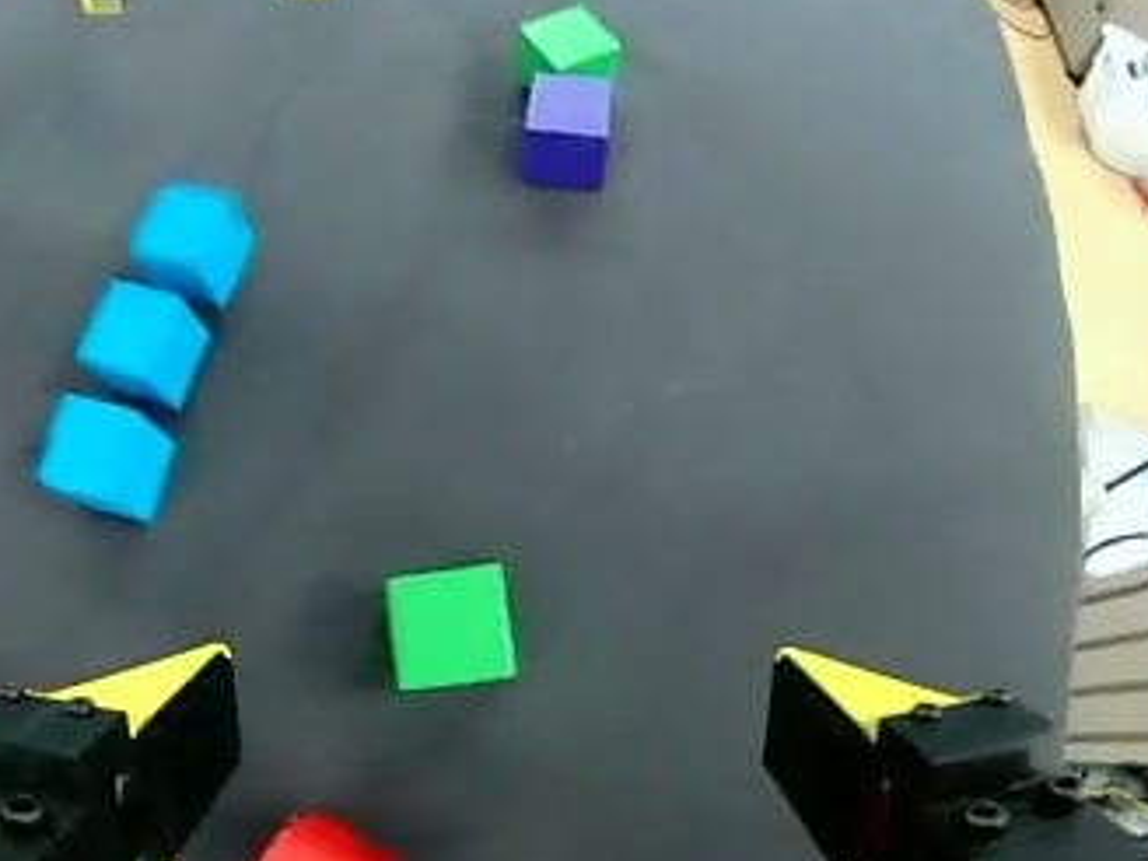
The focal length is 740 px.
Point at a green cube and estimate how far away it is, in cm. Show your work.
Pixel: (446, 617)
Edges: (389, 634), (510, 619)
Apparent size = √((510 - 389)² + (634 - 619)²) = 122 px
Actual size ≈ 3.2 cm
Distance from the camera = focal length × actual size / apparent size = 740 × 3.2 / 122 = 19.4 cm
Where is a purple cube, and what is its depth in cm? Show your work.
Pixel: (572, 110)
Edges: (522, 127), (609, 134)
Apparent size = √((609 - 522)² + (134 - 127)²) = 87 px
Actual size ≈ 3.0 cm
Distance from the camera = focal length × actual size / apparent size = 740 × 3.0 / 87 = 25.5 cm
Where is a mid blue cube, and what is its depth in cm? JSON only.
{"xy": [141, 341], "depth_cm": 21.8}
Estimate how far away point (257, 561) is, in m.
0.22
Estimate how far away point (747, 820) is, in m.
0.19
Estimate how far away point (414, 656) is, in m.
0.18
